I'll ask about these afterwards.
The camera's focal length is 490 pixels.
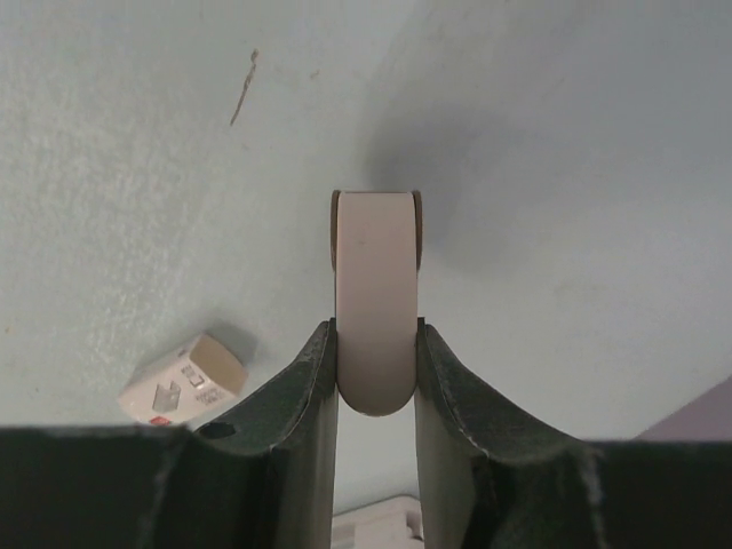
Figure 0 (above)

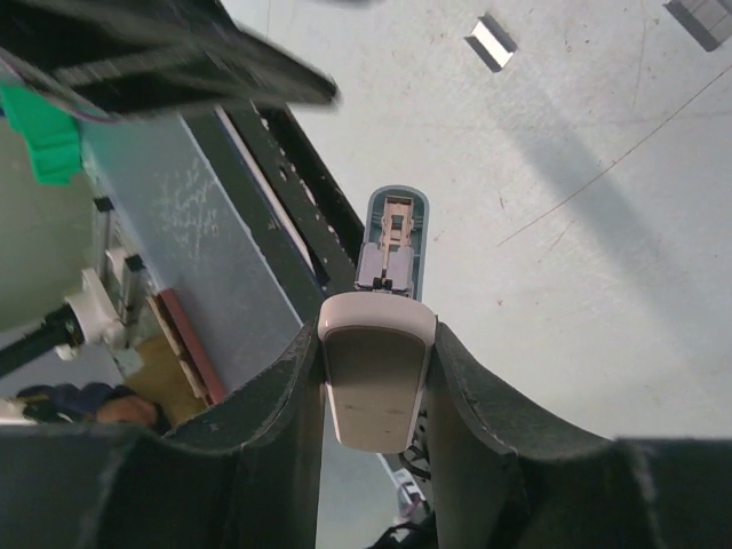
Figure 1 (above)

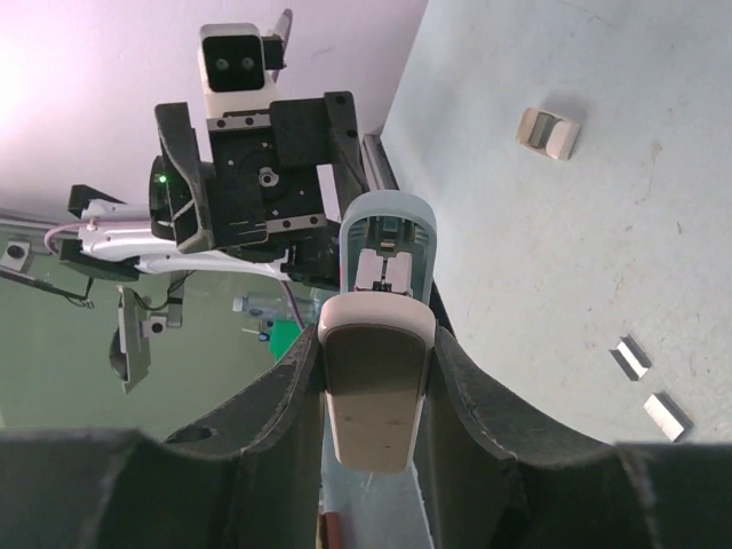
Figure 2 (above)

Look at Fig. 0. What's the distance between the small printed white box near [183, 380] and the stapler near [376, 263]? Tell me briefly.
They're about 12.7 centimetres apart.
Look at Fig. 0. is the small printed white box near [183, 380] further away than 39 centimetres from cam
Nope.
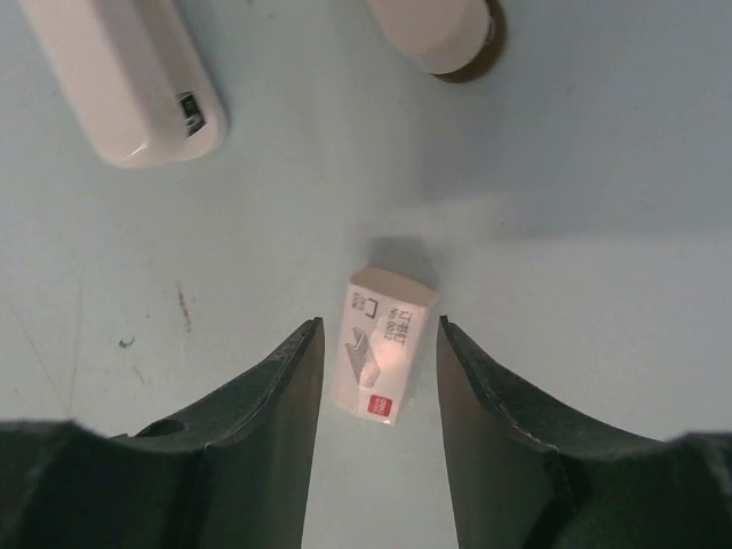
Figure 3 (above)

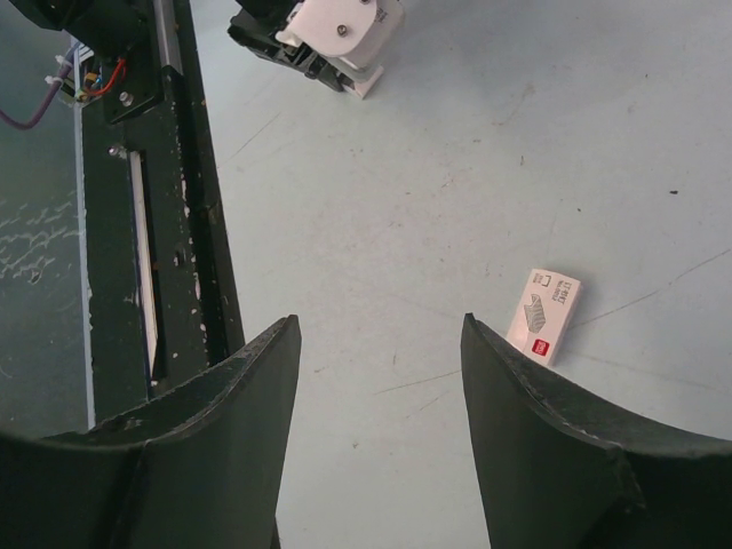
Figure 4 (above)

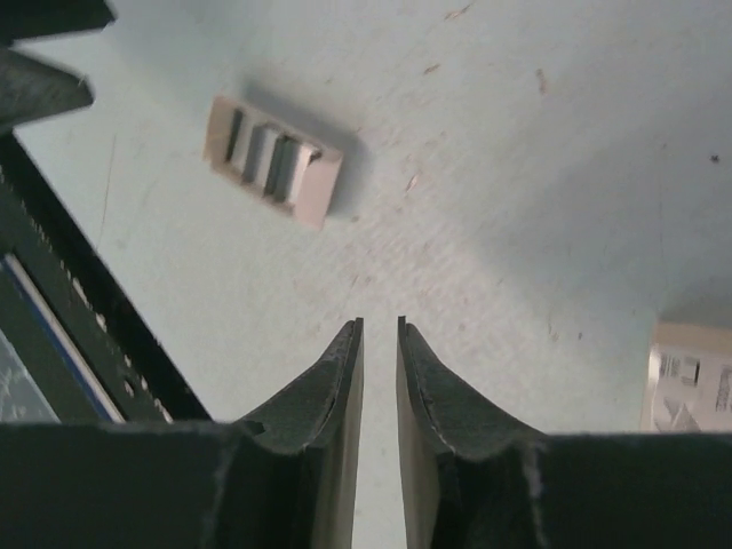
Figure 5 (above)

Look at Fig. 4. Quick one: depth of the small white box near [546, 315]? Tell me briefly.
29.0 centimetres.
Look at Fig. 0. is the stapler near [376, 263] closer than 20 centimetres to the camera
Yep.
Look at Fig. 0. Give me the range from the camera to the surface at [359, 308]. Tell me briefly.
13.2 centimetres, roughly.
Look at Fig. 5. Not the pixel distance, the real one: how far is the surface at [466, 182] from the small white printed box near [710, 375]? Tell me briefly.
Close to 9.3 centimetres.
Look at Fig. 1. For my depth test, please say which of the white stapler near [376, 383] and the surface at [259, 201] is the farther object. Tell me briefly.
Looks like the surface at [259, 201].
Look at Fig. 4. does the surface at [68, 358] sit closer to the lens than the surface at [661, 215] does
Nope.
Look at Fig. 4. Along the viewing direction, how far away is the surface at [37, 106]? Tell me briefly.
Roughly 58.1 centimetres.
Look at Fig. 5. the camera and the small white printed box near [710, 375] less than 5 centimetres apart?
Nope.
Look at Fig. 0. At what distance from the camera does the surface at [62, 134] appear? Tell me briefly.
About 16.7 centimetres from the camera.
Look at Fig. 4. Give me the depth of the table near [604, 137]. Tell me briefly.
Its depth is about 32.3 centimetres.
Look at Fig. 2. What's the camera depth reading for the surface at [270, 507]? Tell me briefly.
5.3 centimetres.
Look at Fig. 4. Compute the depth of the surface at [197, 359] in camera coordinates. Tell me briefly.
The surface at [197, 359] sits about 40.1 centimetres away.
